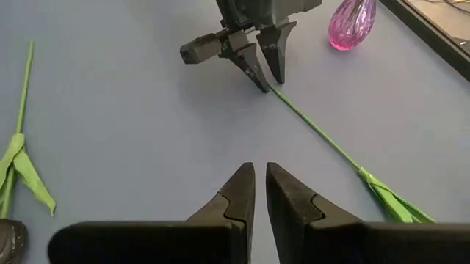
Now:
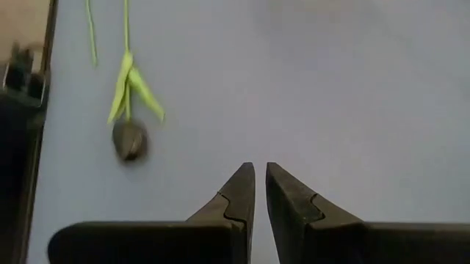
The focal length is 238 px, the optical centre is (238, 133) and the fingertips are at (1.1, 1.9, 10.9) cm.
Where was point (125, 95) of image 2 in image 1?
[6, 186]
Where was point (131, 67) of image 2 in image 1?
[20, 151]
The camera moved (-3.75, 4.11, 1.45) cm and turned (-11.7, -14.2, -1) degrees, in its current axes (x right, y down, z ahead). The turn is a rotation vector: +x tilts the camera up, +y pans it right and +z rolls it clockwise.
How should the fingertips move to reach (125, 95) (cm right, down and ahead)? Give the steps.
In image 1: (6, 186)
Lens distortion: small
Without the rotation = (6, 186) rotated by (11.7, 14.2, 1) degrees = (103, 129)
Shift in y = 129 - 95 = 34 px
Pixels from centre = 129 - 133 = -4 px
Depth = (focal length * move down - pixels from centre * move ahead) / shift = (238 * 4.11 - (-4) * 1.45) / 34 = (978.18 - (-5.8)) / 34 = 983.98 / 34 = 28.9 cm
Right of the camera = (x - centre x) * depth / focal length = (125 - 238) * 28.9 / 238 = -13.7 cm
Down from the camera = (y - centre y) * depth / focal length = (95 - 133) * 28.9 / 238 = -4.6 cm
From the fingertips = (right, down, depth) - fingertips = (-13.7, -4.6, 28.9) - (1.1, 1.9, 10.9) = (-14.8, -6.5, 18.0) cm
Between the fingers? no
